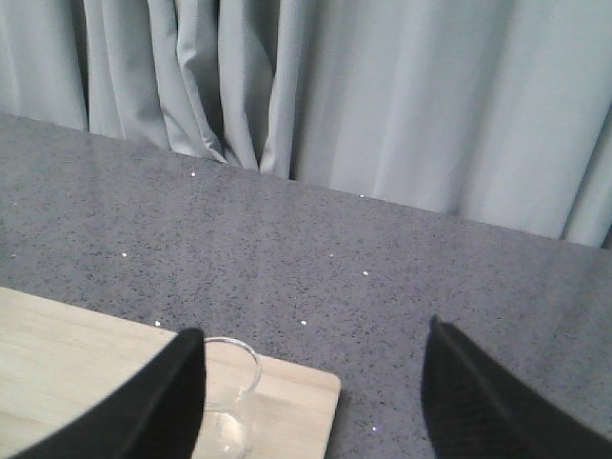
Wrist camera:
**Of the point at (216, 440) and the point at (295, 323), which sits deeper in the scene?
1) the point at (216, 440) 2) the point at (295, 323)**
2)

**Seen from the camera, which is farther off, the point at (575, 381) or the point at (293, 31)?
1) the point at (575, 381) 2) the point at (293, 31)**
2)

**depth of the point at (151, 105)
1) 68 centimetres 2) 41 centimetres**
1)

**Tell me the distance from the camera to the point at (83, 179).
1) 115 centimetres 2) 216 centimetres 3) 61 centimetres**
3)

